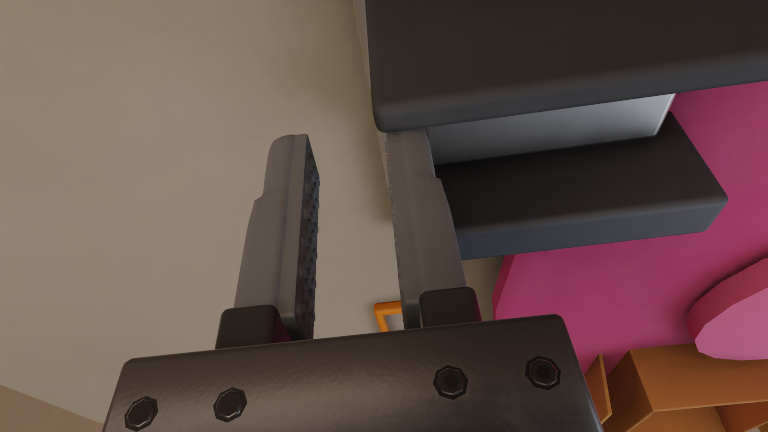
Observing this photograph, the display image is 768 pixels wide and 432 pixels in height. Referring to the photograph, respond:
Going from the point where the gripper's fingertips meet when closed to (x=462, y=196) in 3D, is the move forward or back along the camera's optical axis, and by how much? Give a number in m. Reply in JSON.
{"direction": "forward", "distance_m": 0.034}

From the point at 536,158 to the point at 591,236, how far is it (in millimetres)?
34

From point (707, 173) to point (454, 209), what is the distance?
8.6cm

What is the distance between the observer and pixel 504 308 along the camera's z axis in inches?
12.30

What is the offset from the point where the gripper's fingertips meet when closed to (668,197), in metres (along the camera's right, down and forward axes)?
(0.103, 0.012, 0.023)

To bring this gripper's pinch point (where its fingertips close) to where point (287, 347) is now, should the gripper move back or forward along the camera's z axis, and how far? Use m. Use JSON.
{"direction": "back", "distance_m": 0.058}

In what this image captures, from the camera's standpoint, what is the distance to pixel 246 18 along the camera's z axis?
178 millimetres

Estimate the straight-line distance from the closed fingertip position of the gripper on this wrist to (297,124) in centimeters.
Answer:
10.2

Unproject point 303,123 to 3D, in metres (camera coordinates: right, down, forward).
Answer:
(-0.039, -0.045, 0.222)

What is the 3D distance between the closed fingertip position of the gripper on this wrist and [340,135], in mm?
104

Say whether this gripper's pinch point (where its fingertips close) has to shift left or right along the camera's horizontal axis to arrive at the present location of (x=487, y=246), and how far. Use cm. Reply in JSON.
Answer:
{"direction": "right", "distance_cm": 4.6}

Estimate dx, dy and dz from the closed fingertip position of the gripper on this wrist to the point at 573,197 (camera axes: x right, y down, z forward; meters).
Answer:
(0.074, 0.012, 0.028)

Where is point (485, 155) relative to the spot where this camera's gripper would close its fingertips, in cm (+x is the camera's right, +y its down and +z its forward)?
(4.6, -0.4, 3.8)

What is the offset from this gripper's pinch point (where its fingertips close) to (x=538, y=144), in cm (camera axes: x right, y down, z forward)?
(6.4, -0.7, 3.5)

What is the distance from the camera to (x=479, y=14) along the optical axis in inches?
5.07

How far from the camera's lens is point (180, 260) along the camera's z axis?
31.0 centimetres

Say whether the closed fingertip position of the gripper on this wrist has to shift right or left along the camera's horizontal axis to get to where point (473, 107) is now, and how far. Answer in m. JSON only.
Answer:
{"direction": "right", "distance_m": 0.031}

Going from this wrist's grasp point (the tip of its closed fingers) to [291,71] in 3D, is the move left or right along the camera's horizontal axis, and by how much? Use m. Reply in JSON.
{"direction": "left", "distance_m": 0.031}

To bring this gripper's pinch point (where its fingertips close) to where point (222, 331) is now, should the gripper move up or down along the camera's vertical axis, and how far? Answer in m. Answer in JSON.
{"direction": "down", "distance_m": 0.039}

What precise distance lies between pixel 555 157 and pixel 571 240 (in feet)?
0.101
